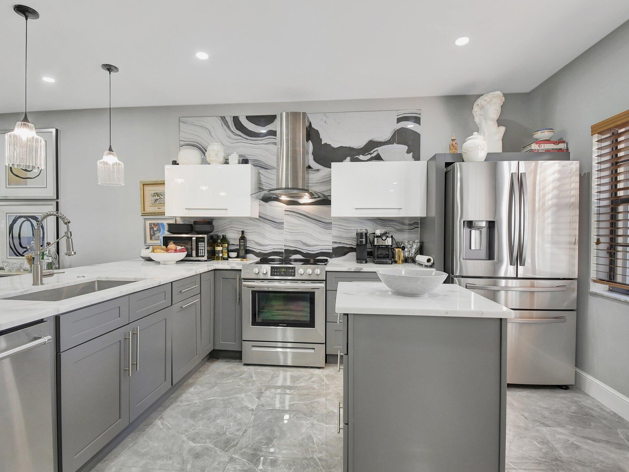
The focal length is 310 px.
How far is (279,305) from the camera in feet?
9.85

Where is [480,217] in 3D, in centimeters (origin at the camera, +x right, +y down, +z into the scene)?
(139, -15, 260)

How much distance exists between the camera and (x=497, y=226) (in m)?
2.57

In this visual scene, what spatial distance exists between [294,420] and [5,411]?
150 cm

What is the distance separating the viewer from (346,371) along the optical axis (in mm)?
1374

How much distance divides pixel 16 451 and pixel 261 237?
8.68 feet

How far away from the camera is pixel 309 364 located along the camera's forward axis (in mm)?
2941

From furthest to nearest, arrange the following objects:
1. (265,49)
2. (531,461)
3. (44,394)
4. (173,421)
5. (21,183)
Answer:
(21,183)
(265,49)
(173,421)
(531,461)
(44,394)

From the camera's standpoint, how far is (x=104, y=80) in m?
3.00

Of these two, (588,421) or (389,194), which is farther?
(389,194)

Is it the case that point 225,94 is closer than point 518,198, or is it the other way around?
point 518,198

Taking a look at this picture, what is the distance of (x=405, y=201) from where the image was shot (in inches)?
123

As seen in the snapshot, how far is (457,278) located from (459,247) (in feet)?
0.87

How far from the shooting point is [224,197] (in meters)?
3.28

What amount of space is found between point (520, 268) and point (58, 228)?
16.4ft

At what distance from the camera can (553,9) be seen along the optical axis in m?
2.00

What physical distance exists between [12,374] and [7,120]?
13.9 feet

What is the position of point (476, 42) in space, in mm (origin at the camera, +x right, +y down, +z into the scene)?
(1227, -1471, 2357)

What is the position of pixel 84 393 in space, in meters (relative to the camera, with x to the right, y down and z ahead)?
(-1.13, 0.77, 1.51)

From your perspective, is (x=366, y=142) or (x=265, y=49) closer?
(x=265, y=49)

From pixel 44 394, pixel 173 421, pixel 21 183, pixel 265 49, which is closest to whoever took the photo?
pixel 44 394

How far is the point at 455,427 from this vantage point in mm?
1320

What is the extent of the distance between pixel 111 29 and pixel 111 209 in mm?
2215
